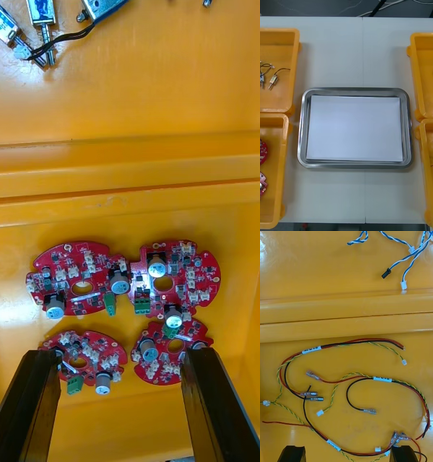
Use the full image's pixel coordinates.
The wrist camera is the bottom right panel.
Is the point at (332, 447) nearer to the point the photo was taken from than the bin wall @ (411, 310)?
no
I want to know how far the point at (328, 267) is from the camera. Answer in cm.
20.5 cm
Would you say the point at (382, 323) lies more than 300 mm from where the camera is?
no
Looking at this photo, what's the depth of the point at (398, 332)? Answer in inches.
6.2 in
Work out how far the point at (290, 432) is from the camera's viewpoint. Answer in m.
0.256 m
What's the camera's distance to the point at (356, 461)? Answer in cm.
26.9 cm
